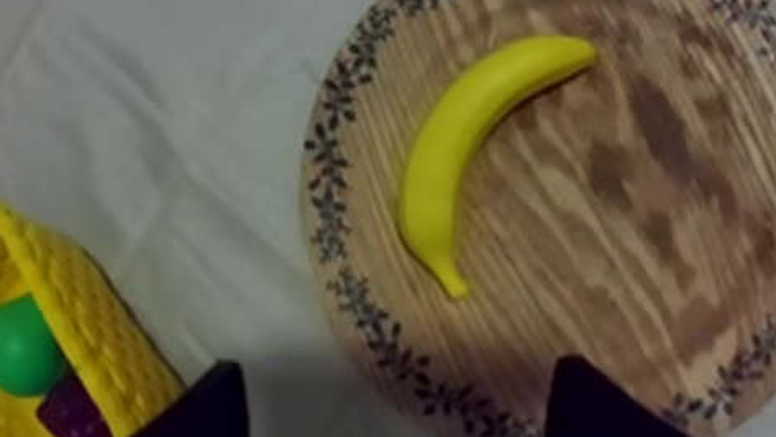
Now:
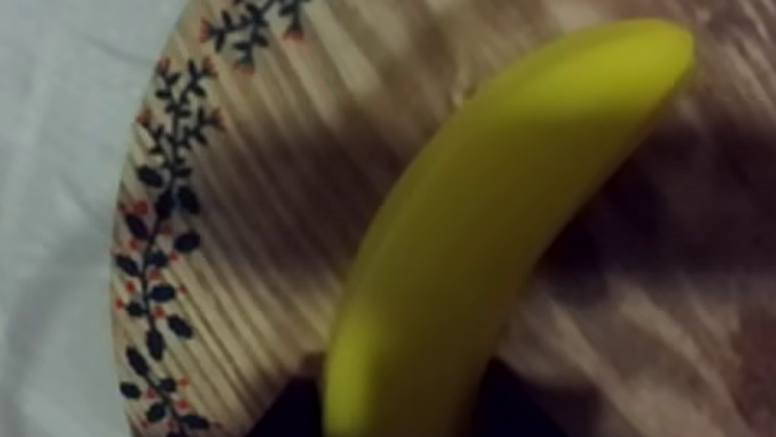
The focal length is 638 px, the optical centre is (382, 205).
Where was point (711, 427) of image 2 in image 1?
[578, 193]
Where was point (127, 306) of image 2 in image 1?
[322, 104]
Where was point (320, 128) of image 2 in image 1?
[435, 44]
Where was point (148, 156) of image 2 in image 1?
[355, 42]
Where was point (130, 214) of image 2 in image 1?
[338, 64]
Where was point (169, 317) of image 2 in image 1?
[344, 111]
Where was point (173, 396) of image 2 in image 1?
[331, 149]
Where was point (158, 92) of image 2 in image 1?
[367, 17]
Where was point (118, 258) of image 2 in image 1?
[326, 82]
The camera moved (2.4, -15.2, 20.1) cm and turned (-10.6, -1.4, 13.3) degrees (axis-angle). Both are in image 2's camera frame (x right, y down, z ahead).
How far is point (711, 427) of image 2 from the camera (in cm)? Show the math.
Same point in image 1: (578, 193)
Lens distortion: too large to triangulate
Depth by eye ≈ 13.8 cm
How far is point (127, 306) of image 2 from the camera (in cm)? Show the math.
Same point in image 1: (322, 104)
Lens distortion: too large to triangulate
Depth by eye ≈ 17.2 cm
